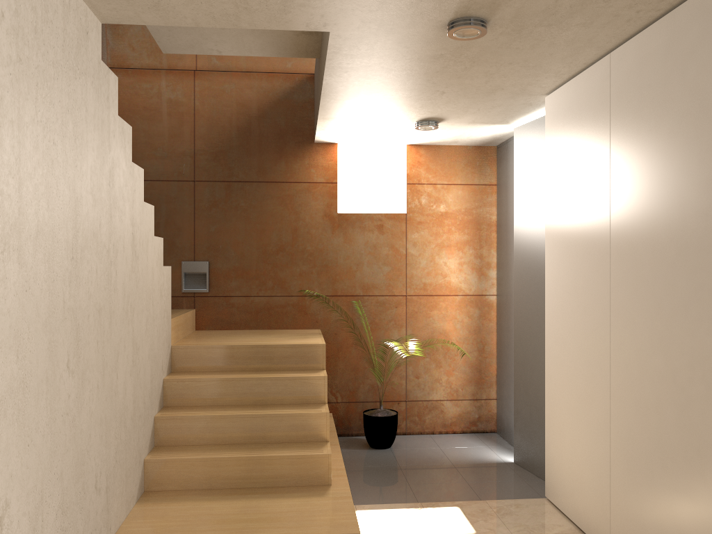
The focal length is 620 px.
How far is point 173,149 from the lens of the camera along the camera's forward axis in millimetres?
5170

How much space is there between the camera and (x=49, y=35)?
213 cm

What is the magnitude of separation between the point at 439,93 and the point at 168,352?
2.42 m

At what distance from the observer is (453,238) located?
212 inches

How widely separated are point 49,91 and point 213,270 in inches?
124

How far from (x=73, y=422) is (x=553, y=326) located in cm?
264

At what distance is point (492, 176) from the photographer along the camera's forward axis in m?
5.43

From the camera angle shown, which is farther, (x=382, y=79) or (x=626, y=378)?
(x=382, y=79)

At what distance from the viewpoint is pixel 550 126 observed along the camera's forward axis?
374 cm

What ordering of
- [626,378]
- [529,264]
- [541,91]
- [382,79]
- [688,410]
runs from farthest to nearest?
[529,264] → [541,91] → [382,79] → [626,378] → [688,410]

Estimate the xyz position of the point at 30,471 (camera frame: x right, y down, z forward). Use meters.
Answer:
(-1.04, 0.66, 1.98)

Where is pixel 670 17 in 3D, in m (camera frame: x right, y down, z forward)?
(1.29, -1.02, 2.54)

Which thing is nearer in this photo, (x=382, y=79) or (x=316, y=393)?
(x=382, y=79)

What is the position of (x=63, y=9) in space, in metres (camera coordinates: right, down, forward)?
(-1.07, -0.94, 2.26)

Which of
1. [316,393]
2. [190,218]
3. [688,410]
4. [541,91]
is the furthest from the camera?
[190,218]

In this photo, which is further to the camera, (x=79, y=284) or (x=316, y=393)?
(x=316, y=393)

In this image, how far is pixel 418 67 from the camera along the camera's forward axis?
329 centimetres

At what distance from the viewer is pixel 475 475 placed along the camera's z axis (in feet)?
14.2

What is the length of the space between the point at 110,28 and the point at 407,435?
430 centimetres

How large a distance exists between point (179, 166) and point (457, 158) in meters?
2.38

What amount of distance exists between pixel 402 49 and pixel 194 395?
2464mm

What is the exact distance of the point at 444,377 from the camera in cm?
539

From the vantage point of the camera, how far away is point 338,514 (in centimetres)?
313
